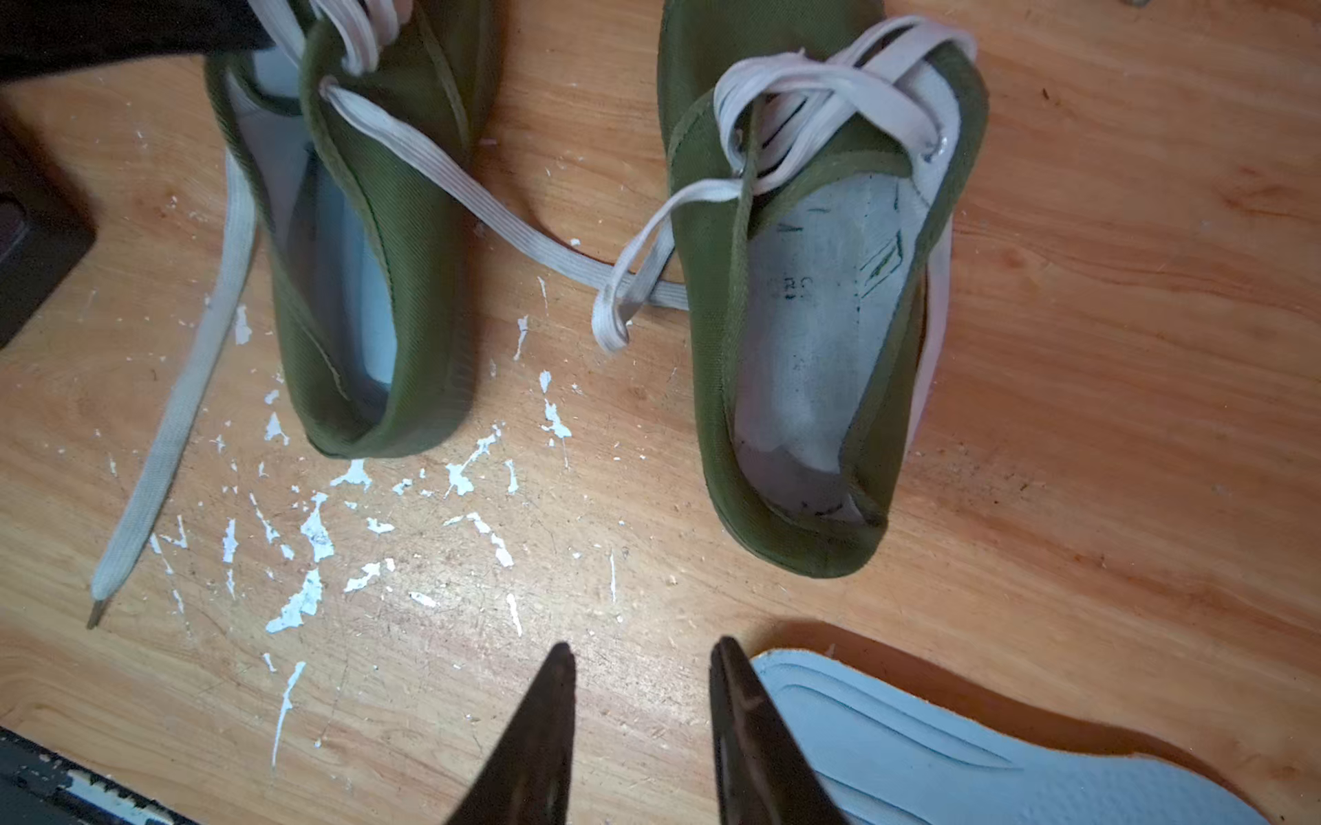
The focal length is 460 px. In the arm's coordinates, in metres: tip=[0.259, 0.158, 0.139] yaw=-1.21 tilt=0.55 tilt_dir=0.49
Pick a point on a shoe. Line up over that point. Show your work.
Shoe: at (823, 118)
Where the gripper would land: (671, 540)
Error right in the image: about 0.049 m
Error up in the image: about 0.135 m
Image right, in the arm's axes = (cos(yaw), sin(yaw)) = (cos(-1.21), sin(-1.21)) = (0.353, -0.936)
Image up, in the arm's axes = (-sin(yaw), cos(yaw)) = (0.936, 0.353)
Move = error right * image right + error up * image up = 0.049 * (0.353, -0.936) + 0.135 * (0.936, 0.353) = (0.144, 0.002) m
New position = tip + move = (0.259, 0.158) + (0.144, 0.002) = (0.403, 0.160) m
Distance to move = sqrt(0.144^2 + 0.002^2) = 0.144 m
Already lined up (within 0.02 m)? 0.144 >= 0.02, so no
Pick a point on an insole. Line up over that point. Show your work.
Insole: at (905, 763)
Where the gripper would land: (671, 540)
Error right in the image: about 0.102 m
Error up in the image: about -0.087 m
Image right, in the arm's axes = (cos(yaw), sin(yaw)) = (cos(-1.21), sin(-1.21)) = (0.353, -0.936)
Image up, in the arm's axes = (-sin(yaw), cos(yaw)) = (0.936, 0.353)
Move = error right * image right + error up * image up = 0.102 * (0.353, -0.936) + (-0.087) * (0.936, 0.353) = (-0.045, -0.126) m
New position = tip + move = (0.259, 0.158) + (-0.045, -0.126) = (0.214, 0.032) m
Distance to move = sqrt((-0.045)^2 + (-0.126)^2) = 0.134 m
Already lined up (within 0.02 m)? 0.134 >= 0.02, so no
